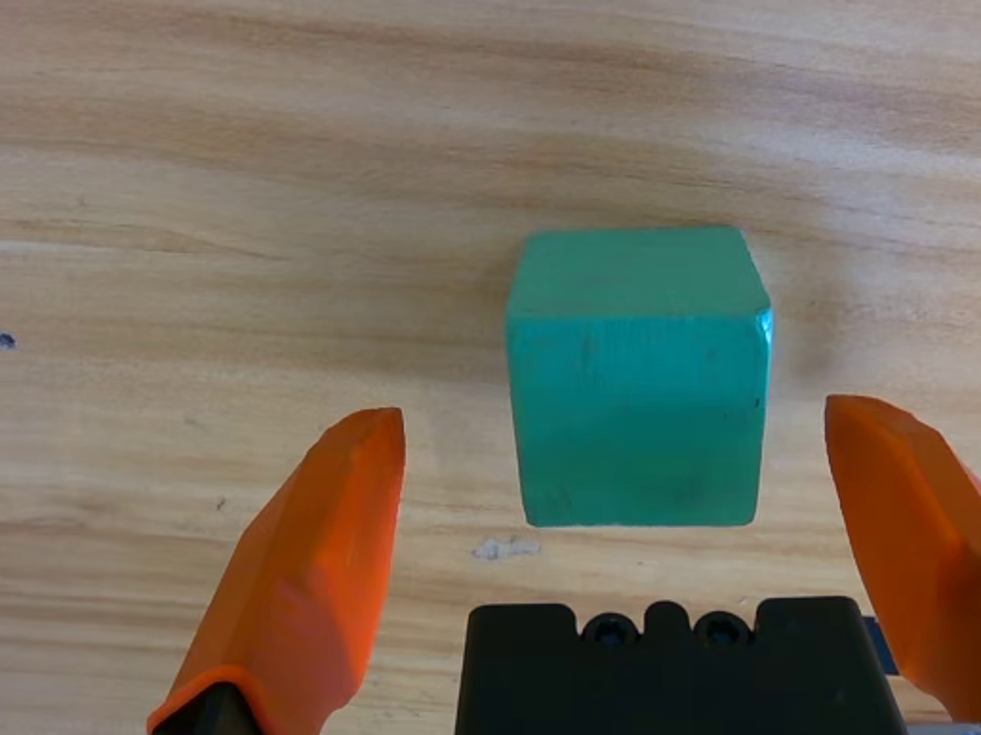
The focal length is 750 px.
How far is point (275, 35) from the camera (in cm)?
13.1
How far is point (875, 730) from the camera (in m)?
0.065
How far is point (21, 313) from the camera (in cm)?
16.1
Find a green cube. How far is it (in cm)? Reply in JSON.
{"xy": [640, 330], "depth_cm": 11.2}
